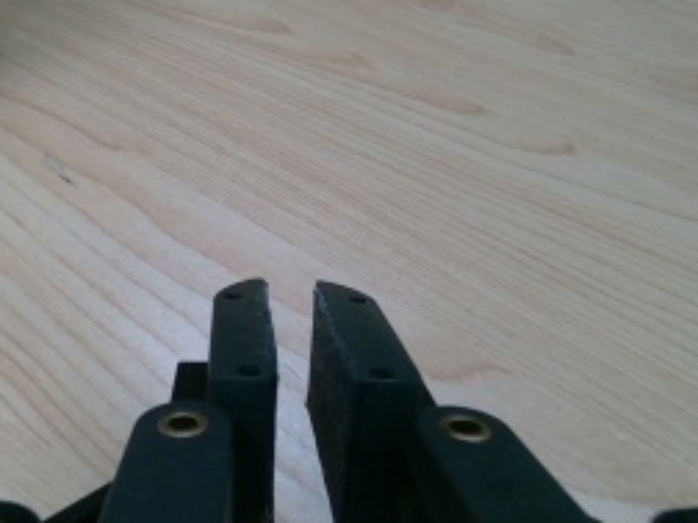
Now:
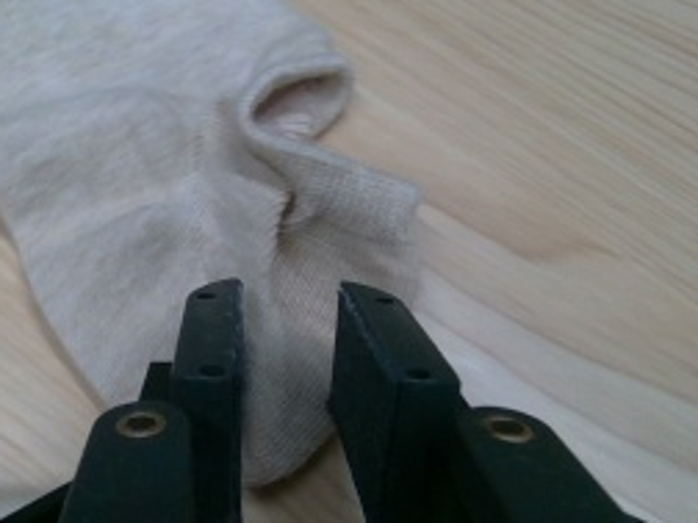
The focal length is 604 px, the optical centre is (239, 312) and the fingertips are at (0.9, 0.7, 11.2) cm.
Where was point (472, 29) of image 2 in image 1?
[384, 200]
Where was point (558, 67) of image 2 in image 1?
[453, 226]
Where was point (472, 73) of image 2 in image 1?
[386, 234]
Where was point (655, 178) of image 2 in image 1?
[536, 309]
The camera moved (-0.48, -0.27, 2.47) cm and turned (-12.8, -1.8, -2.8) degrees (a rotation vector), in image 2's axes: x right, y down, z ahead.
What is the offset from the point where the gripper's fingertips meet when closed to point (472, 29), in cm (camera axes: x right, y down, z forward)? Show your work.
In image 1: (384, 200)
Lens distortion: small
Corrected for the turn = (384, 200) rotated by (12.8, 1.8, 2.8) degrees = (424, 59)
Parallax in x = 424 - 472 = -48 px
Pixels from centre = 424 - 239 = 185 px
Depth = (focal length * move right - pixels from centre * move ahead) / parallax = (604 * (-0.48) - 185 * 2.47) / (-48) = (-289.92 - 456.95) / (-48) = -746.87 / (-48) = 15.6 cm
Right of the camera = (x - centre x) * depth / focal length = (472 - 239) * 15.6 / 604 = 6.0 cm
Down from the camera = (y - centre y) * depth / focal length = (29 - 312) * 15.6 / 604 = -7.3 cm
From the fingertips = (right, down, depth) - fingertips = (6.0, -7.3, 15.6) - (0.9, 0.7, 11.2) = (5.1, -8.0, 4.4) cm
Between the fingers? no
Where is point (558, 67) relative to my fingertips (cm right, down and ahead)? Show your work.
In image 1: (453, 226)
Lens distortion: small
Corrected for the turn = (453, 226) rotated by (12.8, 1.8, 2.8) degrees = (496, 92)
Parallax in x = 496 - 558 = -62 px
Pixels from centre = 496 - 239 = 257 px
Depth = (focal length * move right - pixels from centre * move ahead) / parallax = (604 * (-0.48) - 257 * 2.47) / (-62) = (-289.92 - 634.79) / (-62) = -924.71 / (-62) = 14.9 cm
Right of the camera = (x - centre x) * depth / focal length = (558 - 239) * 14.9 / 604 = 7.9 cm
Down from the camera = (y - centre y) * depth / focal length = (67 - 312) * 14.9 / 604 = -6.0 cm
From the fingertips = (right, down, depth) - fingertips = (7.9, -6.0, 14.9) - (0.9, 0.7, 11.2) = (7.0, -6.7, 3.7) cm
Between the fingers? no
